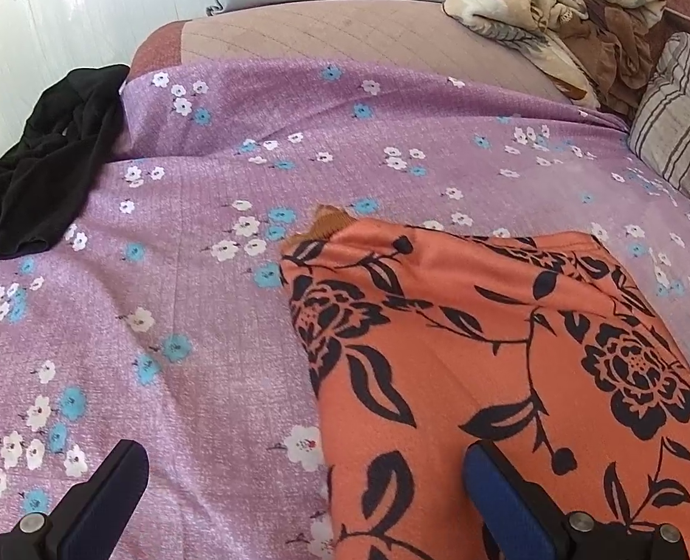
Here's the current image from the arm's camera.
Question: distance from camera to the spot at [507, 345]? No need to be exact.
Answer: 0.15 m

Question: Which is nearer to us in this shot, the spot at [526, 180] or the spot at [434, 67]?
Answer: the spot at [526, 180]

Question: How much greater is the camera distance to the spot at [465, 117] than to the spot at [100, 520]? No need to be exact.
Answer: 0.39 m

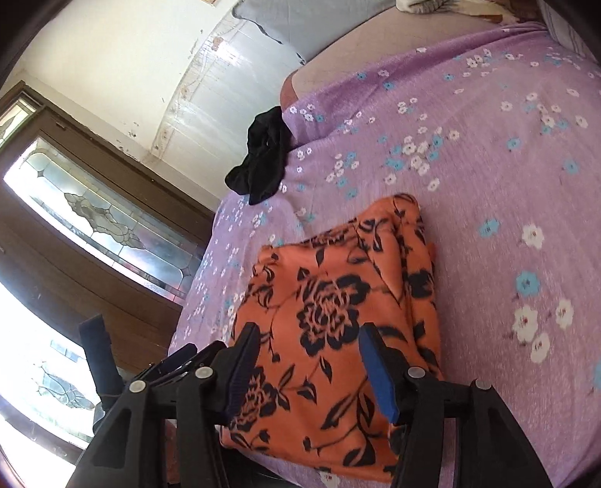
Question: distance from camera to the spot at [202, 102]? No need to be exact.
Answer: 0.86 m

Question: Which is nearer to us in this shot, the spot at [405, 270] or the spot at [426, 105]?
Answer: the spot at [405, 270]

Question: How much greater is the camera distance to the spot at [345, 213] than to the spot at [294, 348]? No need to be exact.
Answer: 0.15 m

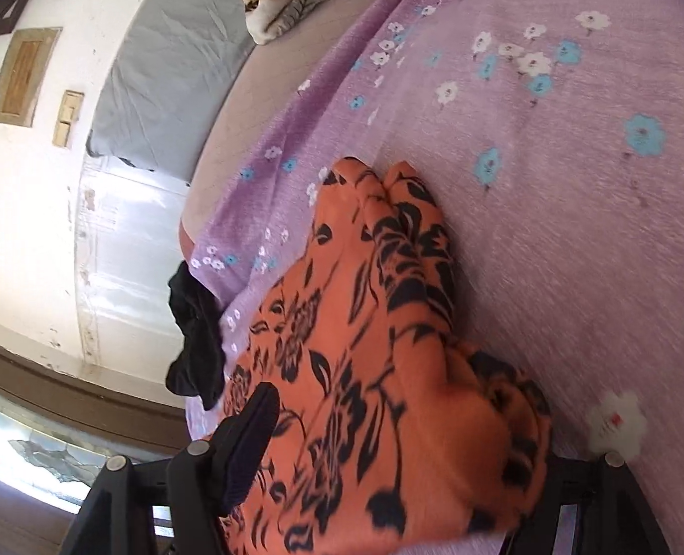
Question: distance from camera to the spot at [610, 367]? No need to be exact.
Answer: 0.06 m

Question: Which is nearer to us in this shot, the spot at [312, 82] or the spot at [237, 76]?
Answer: the spot at [312, 82]

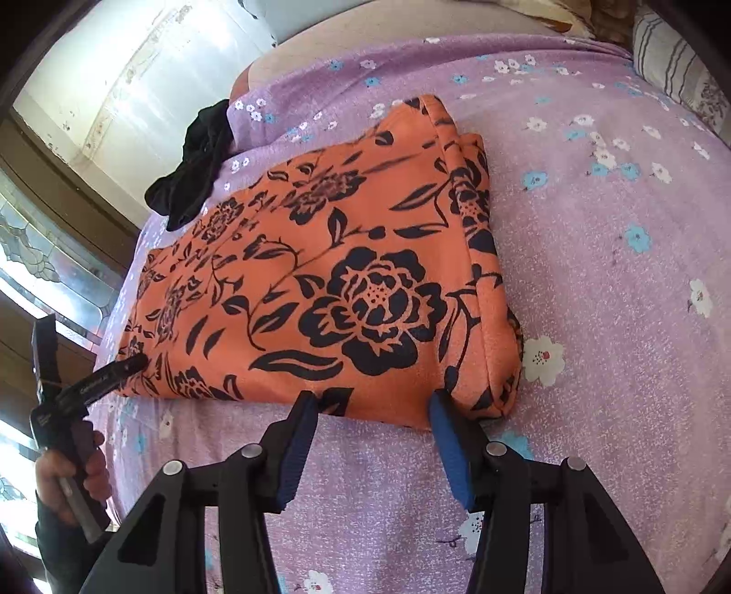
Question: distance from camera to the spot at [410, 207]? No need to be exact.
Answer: 0.15 m

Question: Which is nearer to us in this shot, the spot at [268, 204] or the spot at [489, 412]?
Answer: the spot at [489, 412]

